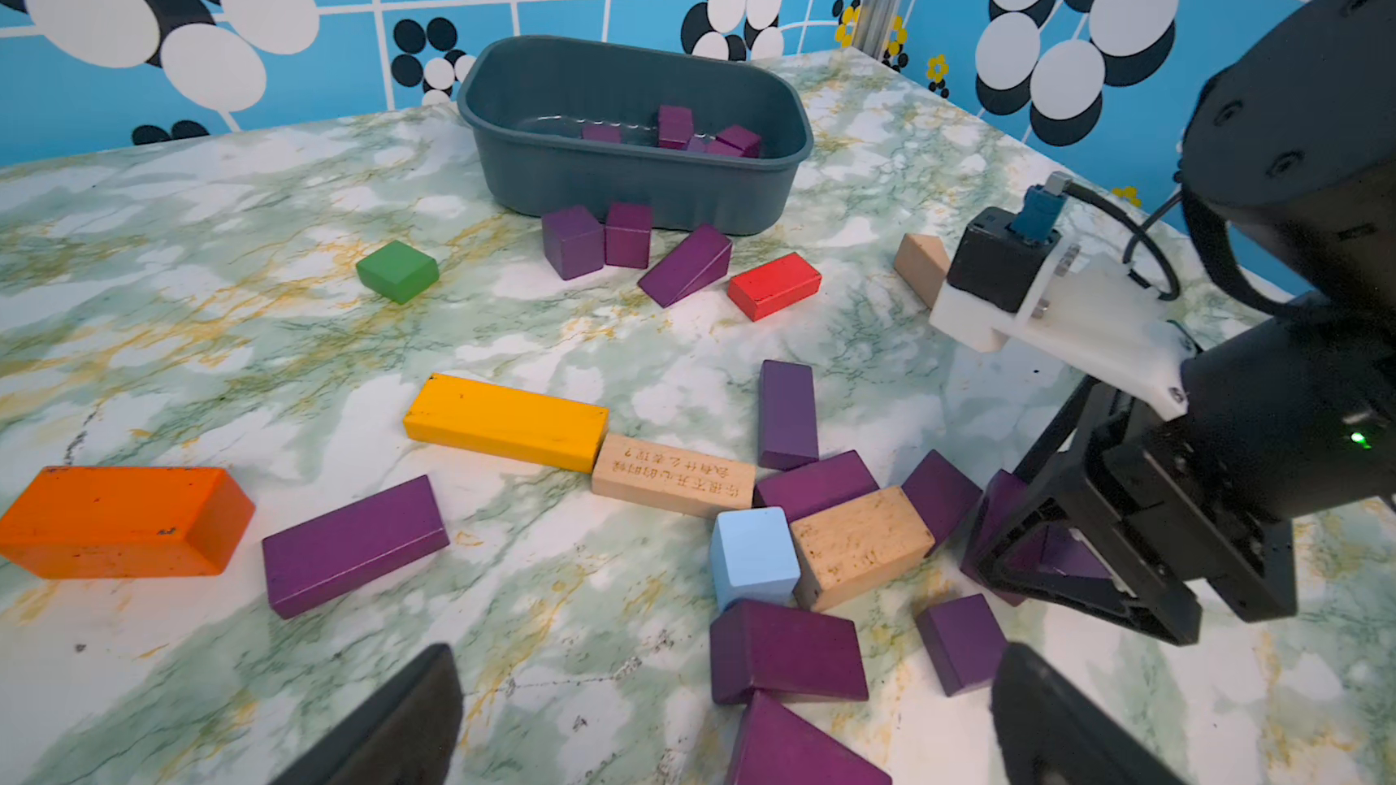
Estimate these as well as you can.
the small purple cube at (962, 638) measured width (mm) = 32
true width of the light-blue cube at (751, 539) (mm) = 35
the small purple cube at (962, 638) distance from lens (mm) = 229
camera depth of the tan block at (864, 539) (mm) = 236
